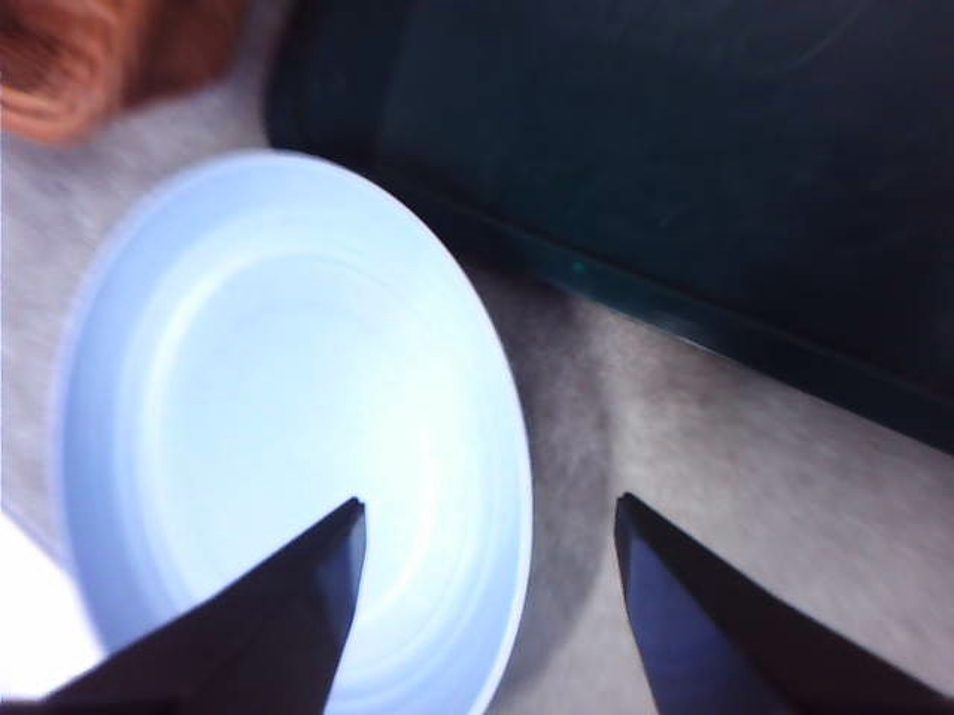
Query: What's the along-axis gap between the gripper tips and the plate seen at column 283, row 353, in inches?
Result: 4.5 inches
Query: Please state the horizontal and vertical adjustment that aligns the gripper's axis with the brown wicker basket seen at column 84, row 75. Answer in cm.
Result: 11.3 centimeters left, then 7.7 centimeters up
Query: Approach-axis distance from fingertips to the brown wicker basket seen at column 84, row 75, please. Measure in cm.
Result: 9.9 centimeters
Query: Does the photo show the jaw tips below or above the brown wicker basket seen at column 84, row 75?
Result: below
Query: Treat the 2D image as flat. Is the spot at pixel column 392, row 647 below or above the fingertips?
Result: below
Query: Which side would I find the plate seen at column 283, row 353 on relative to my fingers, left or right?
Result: left
